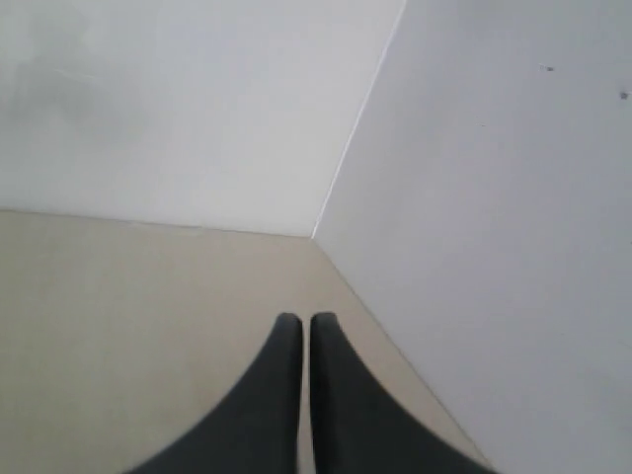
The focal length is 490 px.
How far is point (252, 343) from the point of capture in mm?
613

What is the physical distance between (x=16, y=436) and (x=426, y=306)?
1.590 feet

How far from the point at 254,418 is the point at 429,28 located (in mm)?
752

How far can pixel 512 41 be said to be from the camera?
0.594 metres

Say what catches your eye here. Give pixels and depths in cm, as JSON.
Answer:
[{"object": "wall", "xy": [198, 99], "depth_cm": 73.1}]

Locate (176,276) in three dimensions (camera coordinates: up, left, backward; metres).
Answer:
(-0.086, 0.195, -0.691)

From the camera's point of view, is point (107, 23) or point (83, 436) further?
point (107, 23)

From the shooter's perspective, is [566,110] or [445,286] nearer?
[566,110]

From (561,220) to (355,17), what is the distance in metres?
0.452

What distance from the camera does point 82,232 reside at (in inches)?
28.13

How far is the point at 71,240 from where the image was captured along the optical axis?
68.7 centimetres

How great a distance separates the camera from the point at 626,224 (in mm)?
453

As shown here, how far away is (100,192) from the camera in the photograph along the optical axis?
2.437 ft

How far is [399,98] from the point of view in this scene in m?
0.774

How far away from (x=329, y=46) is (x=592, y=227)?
1.561 ft

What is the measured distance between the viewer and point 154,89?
69.8 cm

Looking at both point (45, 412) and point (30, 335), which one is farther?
point (30, 335)

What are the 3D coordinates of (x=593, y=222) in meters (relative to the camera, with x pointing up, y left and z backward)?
(-0.006, -0.273, -0.480)
